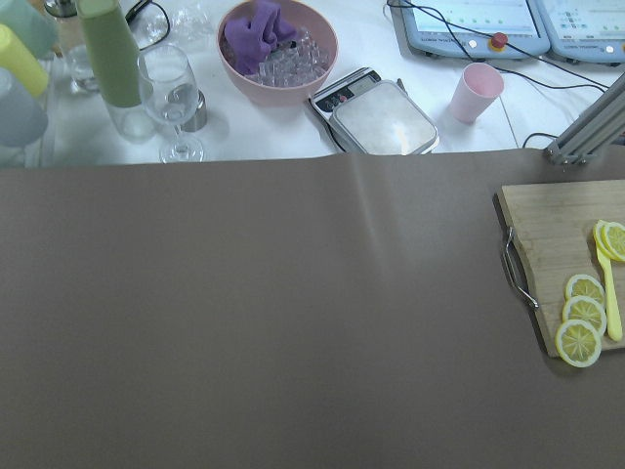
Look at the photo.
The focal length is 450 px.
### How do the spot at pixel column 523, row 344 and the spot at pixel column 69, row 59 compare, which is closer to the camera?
The spot at pixel column 523, row 344

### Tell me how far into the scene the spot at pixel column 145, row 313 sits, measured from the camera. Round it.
21 inches

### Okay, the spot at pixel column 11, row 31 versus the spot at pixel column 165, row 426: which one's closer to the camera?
The spot at pixel column 165, row 426

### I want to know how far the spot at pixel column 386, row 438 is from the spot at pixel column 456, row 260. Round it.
10 inches

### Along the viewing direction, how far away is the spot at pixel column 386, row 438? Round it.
20 inches

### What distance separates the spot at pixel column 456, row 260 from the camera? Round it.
24 inches

